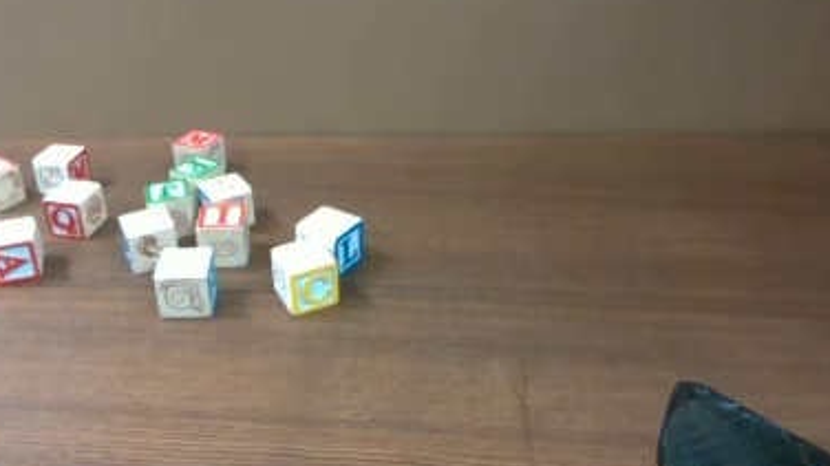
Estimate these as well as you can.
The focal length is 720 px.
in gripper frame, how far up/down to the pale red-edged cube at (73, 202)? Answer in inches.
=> The gripper should go 6.4 inches down.
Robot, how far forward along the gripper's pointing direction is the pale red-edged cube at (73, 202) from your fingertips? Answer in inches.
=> About 14.0 inches, forward only.
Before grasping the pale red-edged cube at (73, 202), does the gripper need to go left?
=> Yes
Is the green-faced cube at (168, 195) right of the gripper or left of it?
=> Should be left.
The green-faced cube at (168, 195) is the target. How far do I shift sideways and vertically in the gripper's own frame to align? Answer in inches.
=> It's 4.0 inches left and 6.2 inches down.
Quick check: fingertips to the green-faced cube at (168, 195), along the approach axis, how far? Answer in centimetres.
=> Something like 35.7 centimetres.
